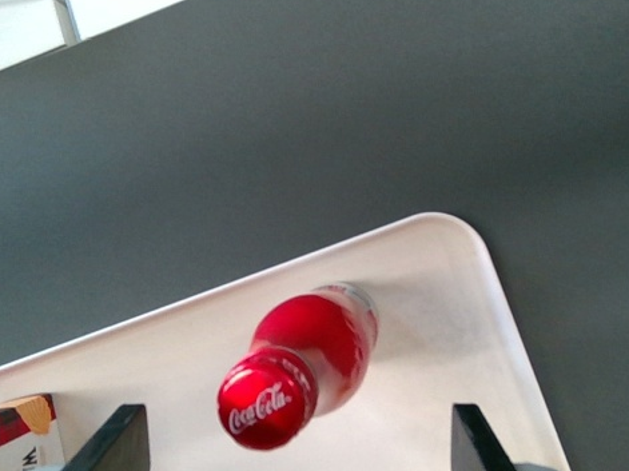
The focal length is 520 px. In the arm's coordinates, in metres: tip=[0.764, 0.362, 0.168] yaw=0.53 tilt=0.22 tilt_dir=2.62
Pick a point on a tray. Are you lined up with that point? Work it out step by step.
Tray: at (468, 318)
Where the gripper would land: (294, 413)
Gap right in the picture: about 0.077 m
Gap up in the picture: about 0.012 m
Picture right, in the arm's axes = (cos(yaw), sin(yaw)) = (cos(0.53), sin(0.53)) = (0.863, 0.506)
Picture up, in the arm's axes = (-sin(yaw), cos(yaw)) = (-0.506, 0.863)
Move = gap right * picture right + gap up * picture up = 0.077 * (0.863, 0.506) + 0.012 * (-0.506, 0.863) = (0.060, 0.049) m
Goal = tip + move = (0.764, 0.362) + (0.060, 0.049) = (0.824, 0.411) m
Length of the move = sqrt(0.060^2 + 0.049^2) = 0.077 m
Lined up (within 0.02 m)? 0.077 >= 0.02, so no
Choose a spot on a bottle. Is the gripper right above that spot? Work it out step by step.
Bottle: at (301, 368)
Where the gripper would land: (294, 413)
Gap right in the picture: about 0.002 m
Gap up in the picture: about 0.013 m
Picture right, in the arm's axes = (cos(yaw), sin(yaw)) = (cos(0.53), sin(0.53)) = (0.863, 0.506)
Picture up, in the arm's axes = (-sin(yaw), cos(yaw)) = (-0.506, 0.863)
Move = gap right * picture right + gap up * picture up = 0.002 * (0.863, 0.506) + 0.013 * (-0.506, 0.863) = (-0.005, 0.012) m
Goal = tip + move = (0.764, 0.362) + (-0.005, 0.012) = (0.759, 0.374) m
Length of the move = sqrt((-0.005)^2 + 0.012^2) = 0.013 m
Lined up (within 0.02 m)? 0.013 < 0.02, so yes
